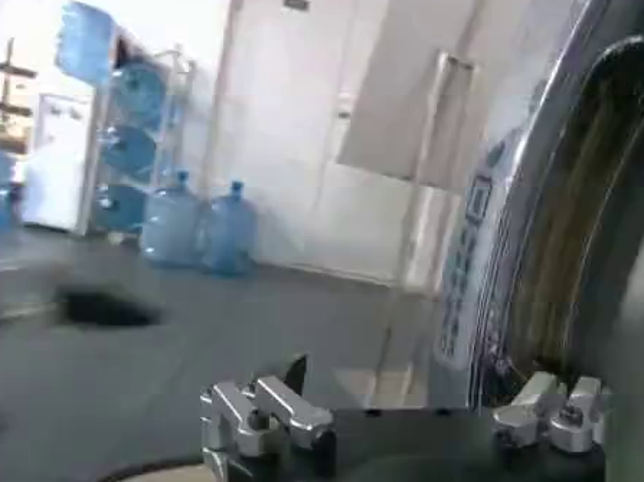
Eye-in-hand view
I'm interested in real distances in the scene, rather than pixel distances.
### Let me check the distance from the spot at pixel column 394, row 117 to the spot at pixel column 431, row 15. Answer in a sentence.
The real-world distance between the spot at pixel column 394, row 117 and the spot at pixel column 431, row 15 is approximately 28 cm.

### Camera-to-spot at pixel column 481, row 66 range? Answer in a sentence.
In this image, the depth of the spot at pixel column 481, row 66 is roughly 134 cm.

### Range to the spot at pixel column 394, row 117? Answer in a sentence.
The spot at pixel column 394, row 117 lies at roughly 135 cm from the camera.

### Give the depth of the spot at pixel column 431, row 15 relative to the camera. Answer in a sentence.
The depth of the spot at pixel column 431, row 15 is 127 cm.

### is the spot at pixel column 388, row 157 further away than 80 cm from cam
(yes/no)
Yes

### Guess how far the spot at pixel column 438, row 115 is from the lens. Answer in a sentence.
The spot at pixel column 438, row 115 sits 136 cm from the camera.

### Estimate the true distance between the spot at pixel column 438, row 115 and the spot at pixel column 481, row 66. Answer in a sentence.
distance from the spot at pixel column 438, row 115 to the spot at pixel column 481, row 66 is roughly 19 cm

